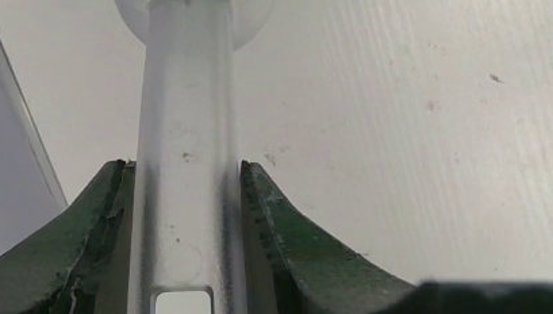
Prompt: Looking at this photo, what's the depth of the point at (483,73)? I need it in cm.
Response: Its depth is about 32.9 centimetres.

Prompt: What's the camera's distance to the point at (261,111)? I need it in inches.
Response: Depth: 14.5 inches.

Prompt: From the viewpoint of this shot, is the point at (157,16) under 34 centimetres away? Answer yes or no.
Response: yes

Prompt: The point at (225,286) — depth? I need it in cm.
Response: Roughly 11.8 centimetres from the viewpoint.

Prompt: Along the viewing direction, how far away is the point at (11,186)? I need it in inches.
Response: That's 17.3 inches.

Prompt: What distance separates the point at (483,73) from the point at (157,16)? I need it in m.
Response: About 0.229 metres, straight-line.

